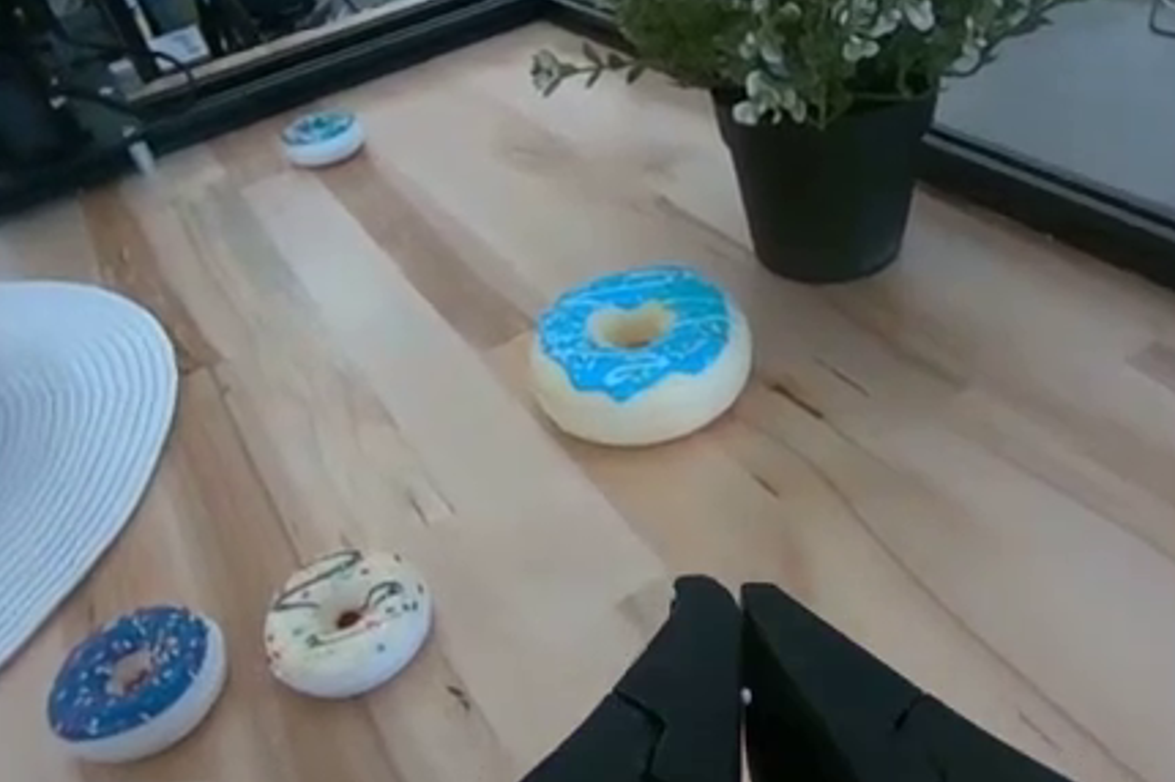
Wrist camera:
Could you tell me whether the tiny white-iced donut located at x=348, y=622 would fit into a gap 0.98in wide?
no
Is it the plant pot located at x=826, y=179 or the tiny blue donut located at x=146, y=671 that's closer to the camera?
the tiny blue donut
